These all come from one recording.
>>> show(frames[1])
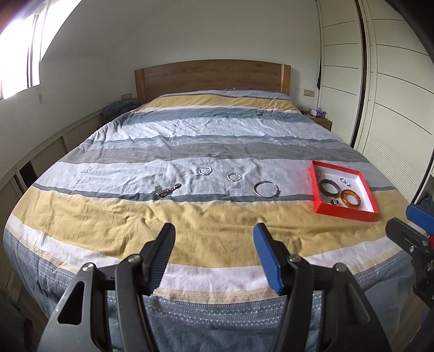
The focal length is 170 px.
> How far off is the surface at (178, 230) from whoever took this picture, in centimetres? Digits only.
32.3
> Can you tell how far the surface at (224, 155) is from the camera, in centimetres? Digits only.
58.1
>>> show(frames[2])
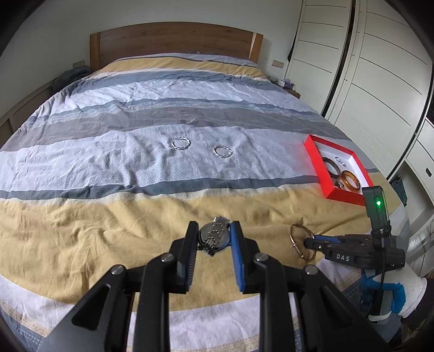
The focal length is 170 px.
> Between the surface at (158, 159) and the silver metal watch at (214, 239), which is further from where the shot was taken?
surface at (158, 159)
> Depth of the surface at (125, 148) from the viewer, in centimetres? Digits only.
30.4
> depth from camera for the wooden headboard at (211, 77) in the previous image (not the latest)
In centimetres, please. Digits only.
163.3
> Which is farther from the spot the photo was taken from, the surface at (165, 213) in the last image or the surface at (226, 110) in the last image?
surface at (226, 110) in the last image
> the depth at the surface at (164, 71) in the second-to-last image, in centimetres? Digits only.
157.9
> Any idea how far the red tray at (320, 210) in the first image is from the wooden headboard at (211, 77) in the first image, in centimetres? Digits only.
183.4
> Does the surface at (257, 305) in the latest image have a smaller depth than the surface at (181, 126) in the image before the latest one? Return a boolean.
True
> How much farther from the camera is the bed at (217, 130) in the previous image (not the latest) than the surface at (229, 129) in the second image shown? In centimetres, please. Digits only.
42.0
